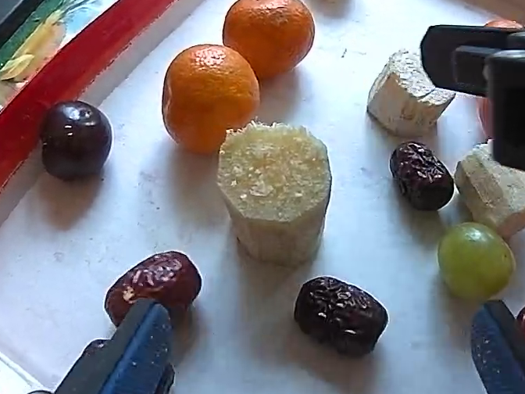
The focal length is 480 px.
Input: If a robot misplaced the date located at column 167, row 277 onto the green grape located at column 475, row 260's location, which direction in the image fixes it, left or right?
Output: Left.
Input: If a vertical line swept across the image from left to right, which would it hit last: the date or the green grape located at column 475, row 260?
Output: The green grape.
